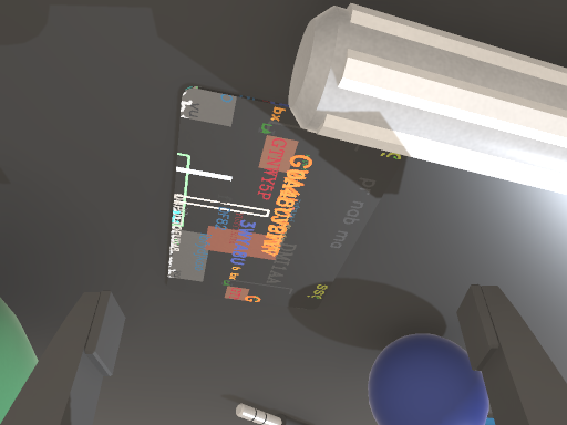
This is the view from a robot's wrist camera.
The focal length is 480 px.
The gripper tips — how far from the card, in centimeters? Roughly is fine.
3
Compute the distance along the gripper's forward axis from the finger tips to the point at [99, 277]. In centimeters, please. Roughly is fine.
3
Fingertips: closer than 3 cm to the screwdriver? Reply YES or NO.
NO
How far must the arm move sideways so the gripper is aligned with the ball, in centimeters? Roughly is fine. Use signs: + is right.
5
